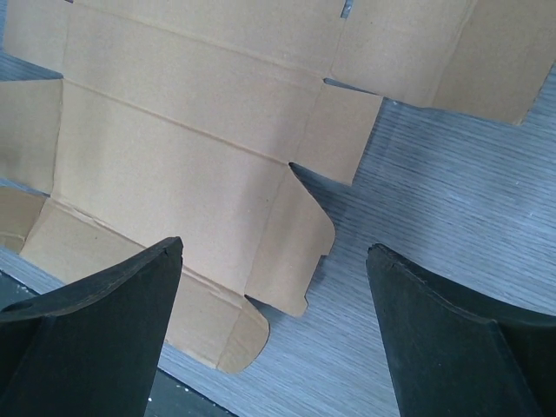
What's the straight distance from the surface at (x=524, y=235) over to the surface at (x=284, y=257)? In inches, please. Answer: approximately 4.8 inches
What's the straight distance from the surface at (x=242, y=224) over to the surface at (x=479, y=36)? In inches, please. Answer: approximately 6.1 inches
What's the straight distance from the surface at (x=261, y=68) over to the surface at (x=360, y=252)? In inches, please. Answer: approximately 4.6 inches
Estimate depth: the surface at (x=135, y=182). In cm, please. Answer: approximately 23.1 centimetres
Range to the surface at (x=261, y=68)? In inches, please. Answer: approximately 7.5 inches
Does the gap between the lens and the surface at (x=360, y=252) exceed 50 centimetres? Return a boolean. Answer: false
